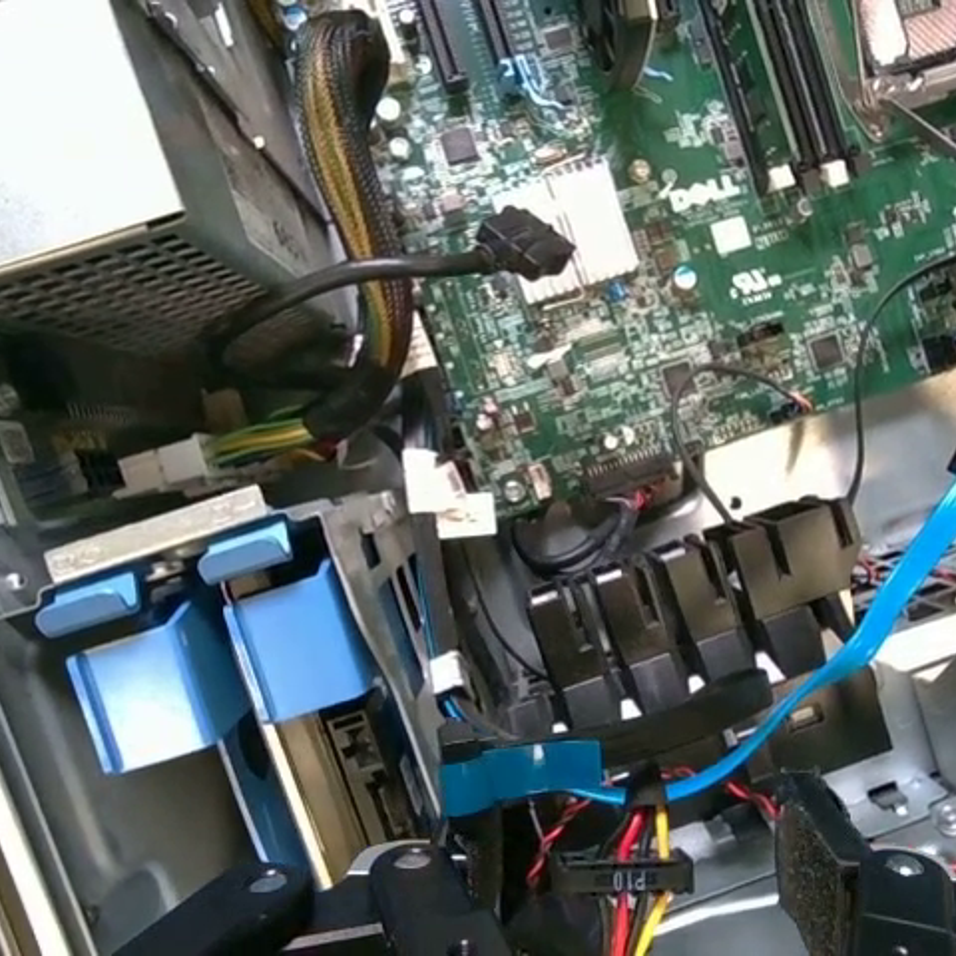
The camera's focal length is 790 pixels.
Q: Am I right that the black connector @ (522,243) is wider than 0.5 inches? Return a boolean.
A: True
